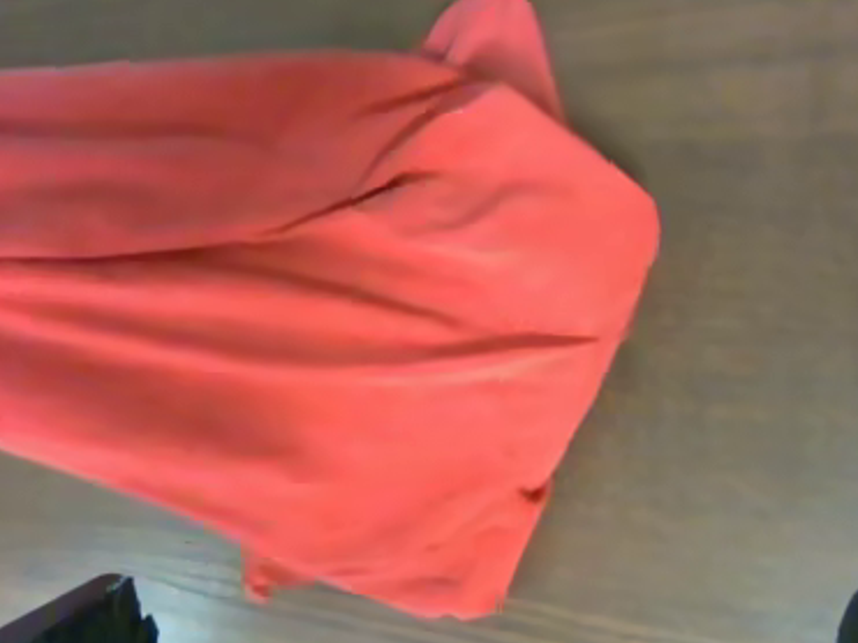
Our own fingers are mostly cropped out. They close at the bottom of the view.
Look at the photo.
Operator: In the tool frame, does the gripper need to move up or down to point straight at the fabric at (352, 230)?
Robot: down
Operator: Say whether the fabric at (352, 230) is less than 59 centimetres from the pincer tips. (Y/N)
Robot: Y
